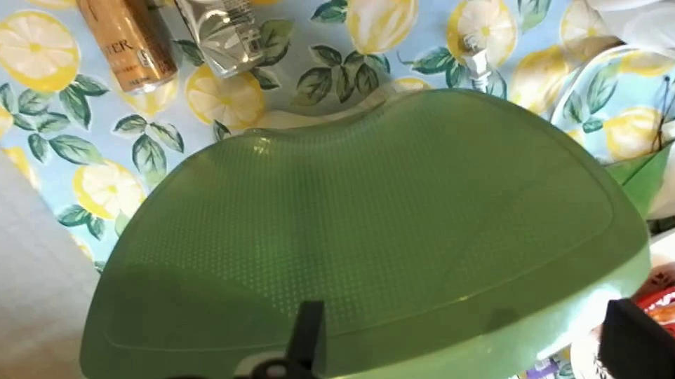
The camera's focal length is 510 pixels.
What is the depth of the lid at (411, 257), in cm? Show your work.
Actual size ≈ 26.3 cm
Endpoints: (115, 246), (649, 266)
Apparent size = √((649 − 115)² + (266 − 246)²) = 534 px
Depth = focal length × actual size / apparent size = 510 × 26.3 / 534 = 25.1 cm
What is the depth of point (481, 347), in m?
0.206
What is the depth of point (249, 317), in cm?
22.0
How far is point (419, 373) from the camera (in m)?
0.205
